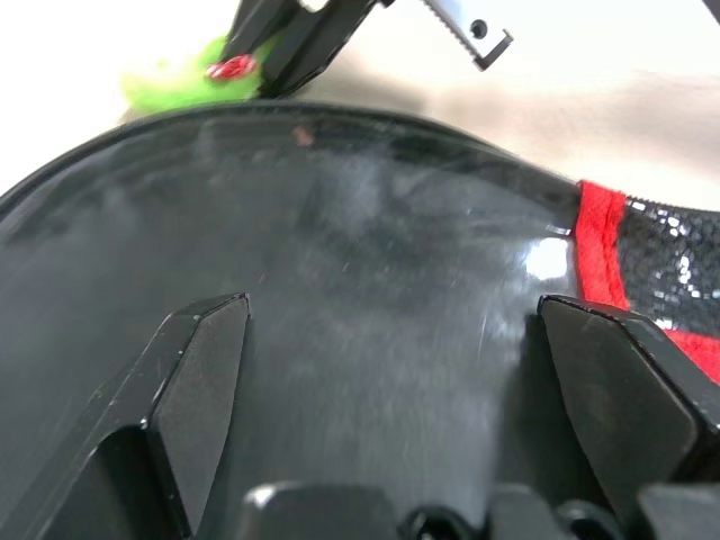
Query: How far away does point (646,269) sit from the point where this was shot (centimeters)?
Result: Close to 12 centimeters.
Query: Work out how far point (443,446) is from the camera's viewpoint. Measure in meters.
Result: That's 0.09 meters.
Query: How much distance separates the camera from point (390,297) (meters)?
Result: Its depth is about 0.11 meters.
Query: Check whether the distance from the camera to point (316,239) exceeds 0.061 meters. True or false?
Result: true
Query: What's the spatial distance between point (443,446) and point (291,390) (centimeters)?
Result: They're about 3 centimeters apart.
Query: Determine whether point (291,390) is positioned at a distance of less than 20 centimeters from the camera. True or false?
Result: true
